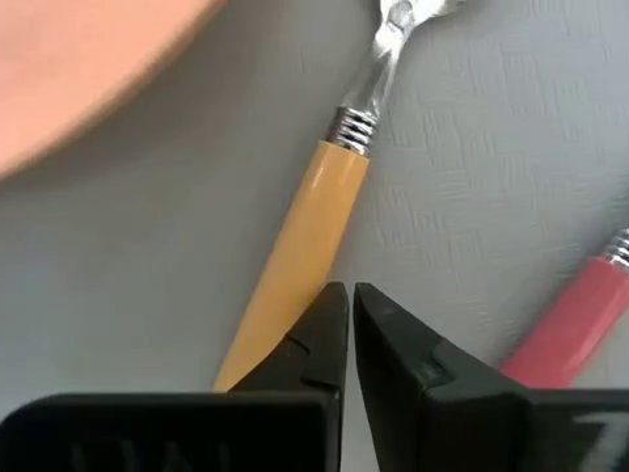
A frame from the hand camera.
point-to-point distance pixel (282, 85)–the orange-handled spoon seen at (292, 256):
47mm
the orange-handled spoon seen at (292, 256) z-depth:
109mm
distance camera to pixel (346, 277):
119mm
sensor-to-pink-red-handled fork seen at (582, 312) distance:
109mm
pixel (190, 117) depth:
118mm
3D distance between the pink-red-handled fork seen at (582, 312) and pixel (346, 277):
62mm
